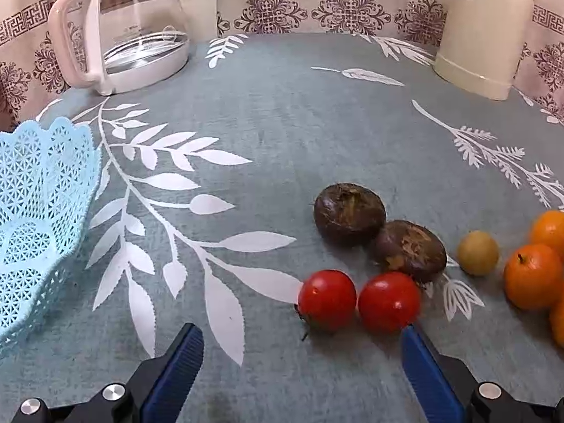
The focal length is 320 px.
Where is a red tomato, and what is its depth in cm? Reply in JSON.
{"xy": [390, 297], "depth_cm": 13.4}
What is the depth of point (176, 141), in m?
0.24
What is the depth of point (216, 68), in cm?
34.9
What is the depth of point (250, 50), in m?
0.39
